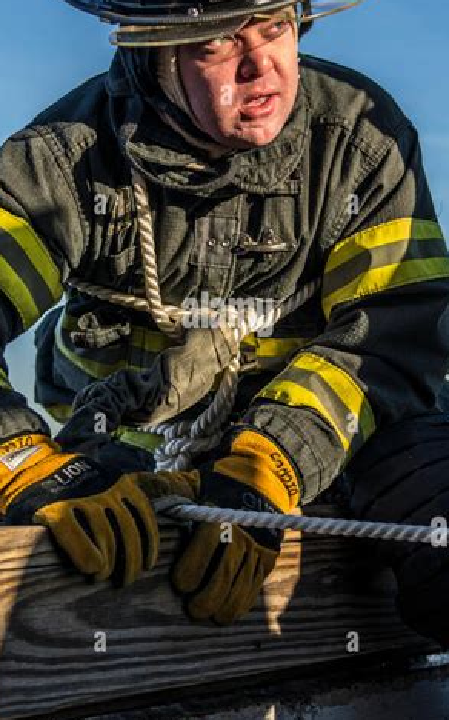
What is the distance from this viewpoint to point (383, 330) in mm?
3222

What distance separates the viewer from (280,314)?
3441mm

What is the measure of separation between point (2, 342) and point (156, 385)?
0.38 m

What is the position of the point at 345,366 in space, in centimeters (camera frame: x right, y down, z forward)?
(25, 1, 317)

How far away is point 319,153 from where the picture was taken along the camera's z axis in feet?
11.0

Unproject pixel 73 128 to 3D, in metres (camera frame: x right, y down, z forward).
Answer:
(-0.33, -0.51, 3.31)

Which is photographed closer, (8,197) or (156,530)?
(156,530)

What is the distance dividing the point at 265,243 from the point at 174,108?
357 millimetres

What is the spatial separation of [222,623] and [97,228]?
38.6 inches

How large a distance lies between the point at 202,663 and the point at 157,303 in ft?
2.95

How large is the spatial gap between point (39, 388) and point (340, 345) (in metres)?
1.12

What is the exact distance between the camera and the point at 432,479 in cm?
312

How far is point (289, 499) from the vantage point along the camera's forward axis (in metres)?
2.99

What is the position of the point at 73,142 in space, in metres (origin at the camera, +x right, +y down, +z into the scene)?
(-0.33, -0.48, 3.29)

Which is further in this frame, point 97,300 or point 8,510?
point 97,300

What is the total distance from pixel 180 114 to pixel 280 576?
3.39 feet

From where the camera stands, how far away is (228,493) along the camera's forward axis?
2864 mm

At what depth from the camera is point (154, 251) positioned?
10.8 feet

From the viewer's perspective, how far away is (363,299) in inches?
129

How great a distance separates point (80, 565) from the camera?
98.2 inches

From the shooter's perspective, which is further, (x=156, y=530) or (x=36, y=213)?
(x=36, y=213)
